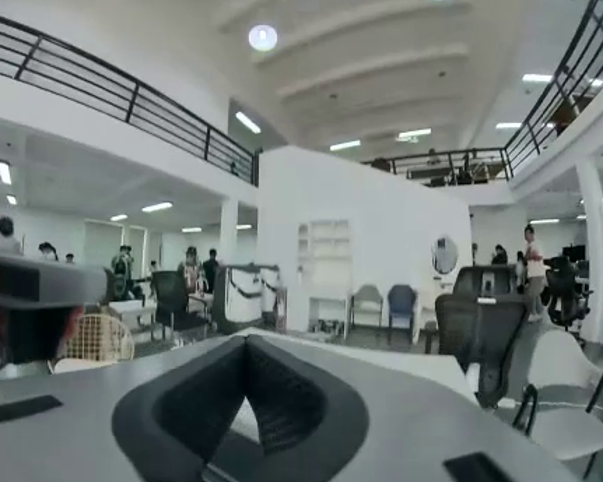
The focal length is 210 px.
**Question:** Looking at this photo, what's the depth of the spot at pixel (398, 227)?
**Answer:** Roughly 3.40 metres.

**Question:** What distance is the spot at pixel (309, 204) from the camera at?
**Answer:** Roughly 3.84 metres.

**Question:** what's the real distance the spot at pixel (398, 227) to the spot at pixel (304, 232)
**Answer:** Roughly 1.57 metres.

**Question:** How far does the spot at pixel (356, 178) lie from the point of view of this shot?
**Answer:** Roughly 3.67 metres.

